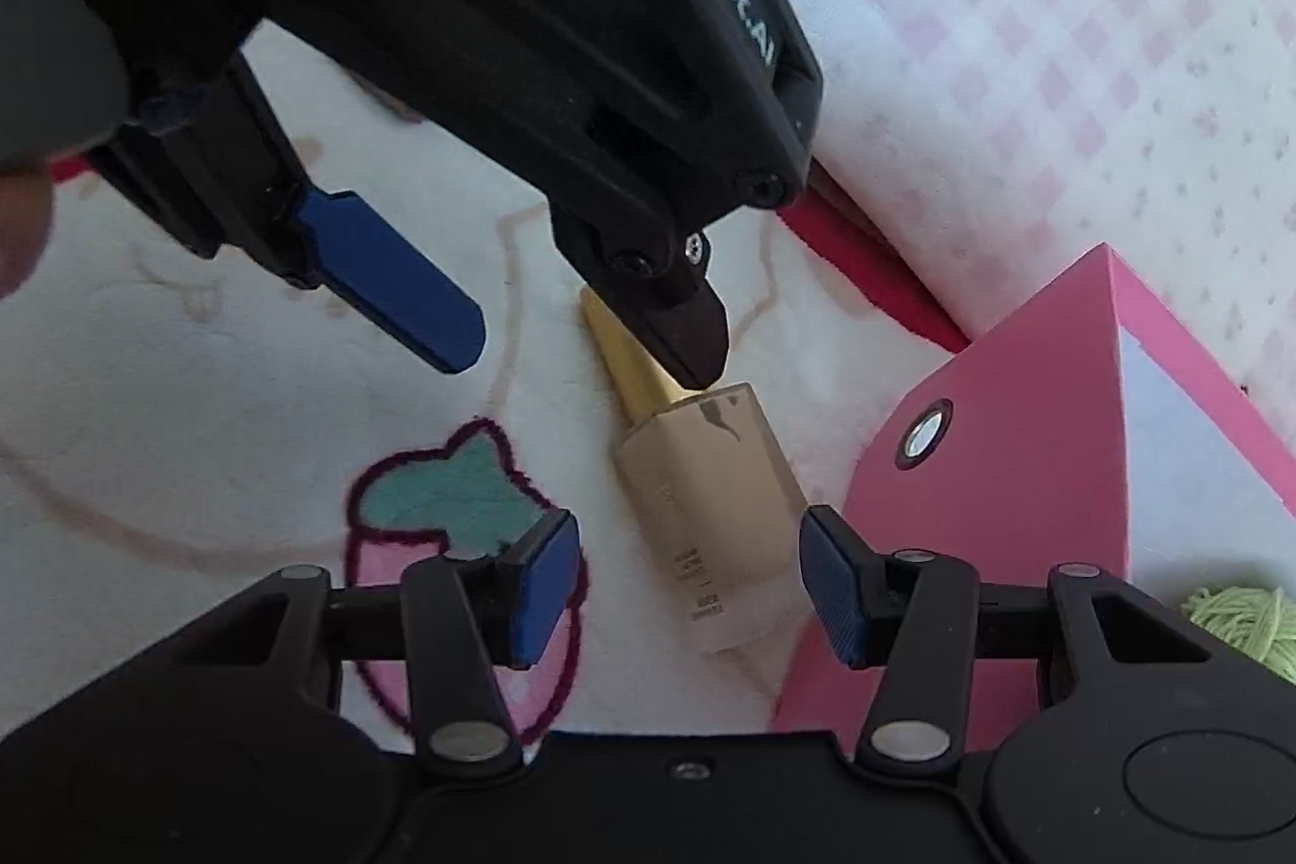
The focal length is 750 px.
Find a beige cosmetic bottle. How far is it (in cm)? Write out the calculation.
Pixel: (714, 493)
Edges: (626, 484), (765, 419)
Size in the image = sqrt((765 - 626)**2 + (484 - 419)**2) = 153 px
Actual size ~ 4.1 cm
Distance = focal length * actual size / size in the image = 750 * 4.1 / 153 = 20.1 cm
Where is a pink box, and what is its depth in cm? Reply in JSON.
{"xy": [1098, 439], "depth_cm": 13.7}
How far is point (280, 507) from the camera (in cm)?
15.3
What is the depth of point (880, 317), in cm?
28.4
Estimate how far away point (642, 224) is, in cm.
9.5
